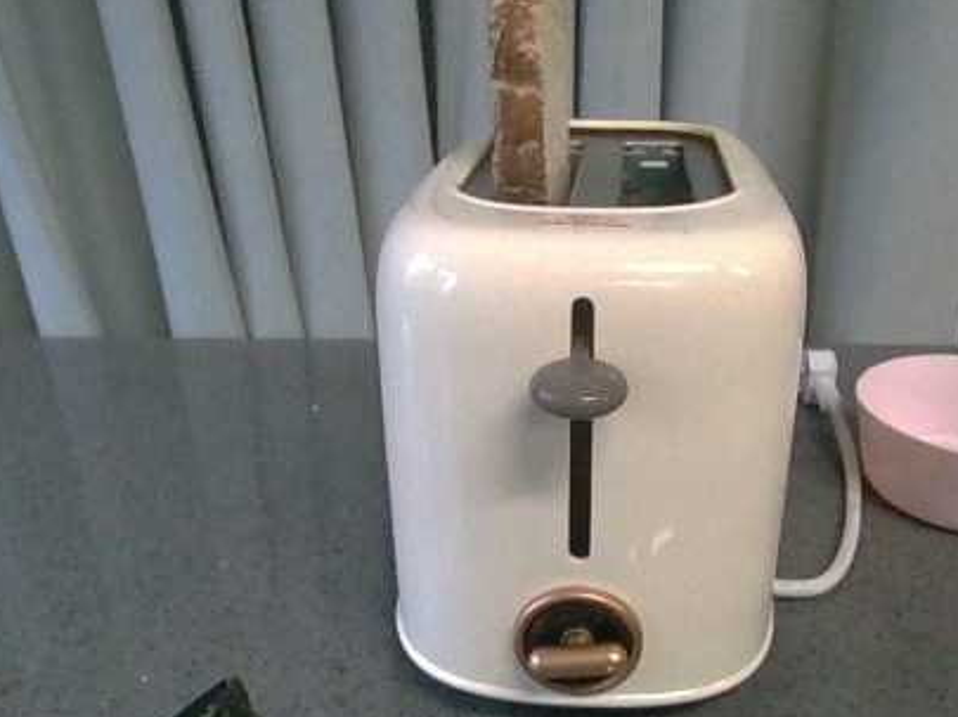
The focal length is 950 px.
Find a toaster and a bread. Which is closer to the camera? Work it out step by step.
Toaster: pixel (590, 356), depth ≈ 24.3 cm
Bread: pixel (528, 8), depth ≈ 29.0 cm
Comparison: 24.3 < 29.0
Closer to the camera: toaster
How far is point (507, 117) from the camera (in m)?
0.300
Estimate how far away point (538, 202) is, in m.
0.305
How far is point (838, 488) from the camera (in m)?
0.441
